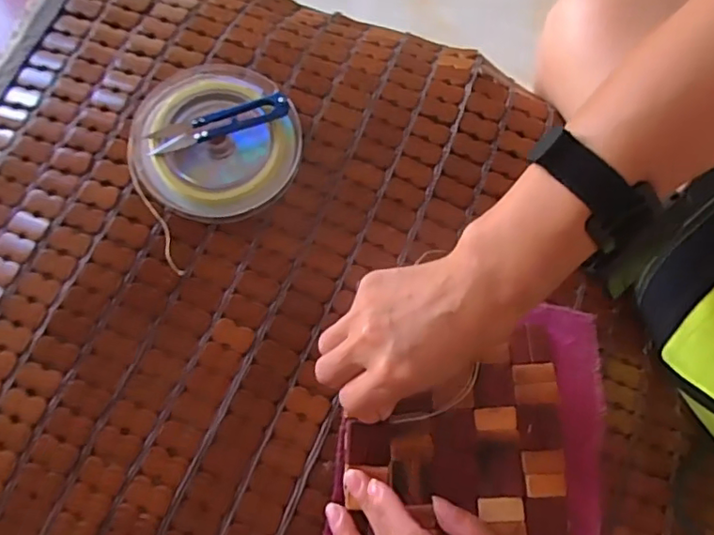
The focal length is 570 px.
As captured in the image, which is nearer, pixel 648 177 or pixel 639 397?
pixel 648 177

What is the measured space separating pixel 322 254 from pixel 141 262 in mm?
125

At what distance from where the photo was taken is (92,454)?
1.171ft

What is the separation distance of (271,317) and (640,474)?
268 mm

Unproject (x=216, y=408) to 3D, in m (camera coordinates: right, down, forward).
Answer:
(-0.091, 0.092, 0.370)

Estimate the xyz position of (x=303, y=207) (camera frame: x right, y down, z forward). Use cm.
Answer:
(-3.8, -4.3, 40.9)

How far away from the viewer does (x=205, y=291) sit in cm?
39.2

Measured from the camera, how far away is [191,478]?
35.3cm

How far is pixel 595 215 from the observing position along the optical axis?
28.6cm

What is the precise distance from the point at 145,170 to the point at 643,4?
14.14 inches

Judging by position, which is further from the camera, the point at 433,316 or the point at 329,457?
the point at 329,457

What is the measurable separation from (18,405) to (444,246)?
0.300m

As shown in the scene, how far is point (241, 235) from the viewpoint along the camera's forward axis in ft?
1.317

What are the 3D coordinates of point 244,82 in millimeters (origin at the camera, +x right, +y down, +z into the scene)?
(-83, -137, 421)

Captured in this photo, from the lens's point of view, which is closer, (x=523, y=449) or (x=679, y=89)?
(x=679, y=89)

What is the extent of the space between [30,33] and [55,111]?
0.239 ft

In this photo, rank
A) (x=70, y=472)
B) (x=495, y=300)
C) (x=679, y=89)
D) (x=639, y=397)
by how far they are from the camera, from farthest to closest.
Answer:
(x=639, y=397) → (x=70, y=472) → (x=495, y=300) → (x=679, y=89)

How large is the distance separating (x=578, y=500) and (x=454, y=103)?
0.294 m

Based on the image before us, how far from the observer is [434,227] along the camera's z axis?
413 millimetres

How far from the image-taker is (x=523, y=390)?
1.239 feet

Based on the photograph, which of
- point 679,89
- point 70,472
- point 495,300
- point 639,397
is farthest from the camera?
point 639,397

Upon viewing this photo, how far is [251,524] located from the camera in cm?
35.2

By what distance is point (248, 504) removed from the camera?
0.355m
